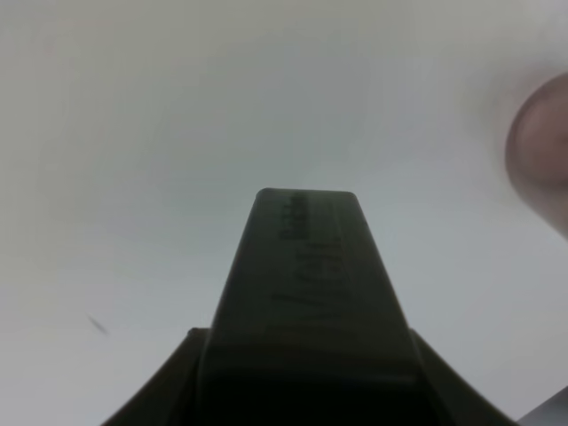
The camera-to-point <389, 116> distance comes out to 23.2 centimeters.
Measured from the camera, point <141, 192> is 24.0 centimeters away.
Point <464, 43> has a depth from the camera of 22.3 centimeters.
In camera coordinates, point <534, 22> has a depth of 22.1 centimeters.
